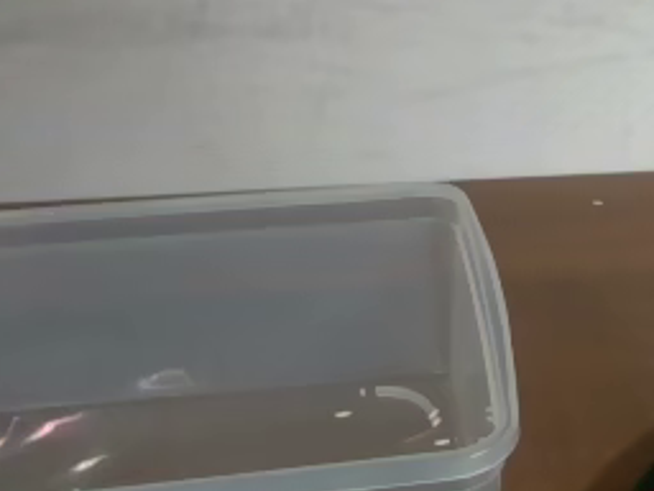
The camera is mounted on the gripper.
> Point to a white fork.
not in the image
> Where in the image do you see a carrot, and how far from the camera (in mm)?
not in view
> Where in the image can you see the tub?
column 103, row 428
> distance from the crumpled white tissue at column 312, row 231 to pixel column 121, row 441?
no crumpled white tissue visible
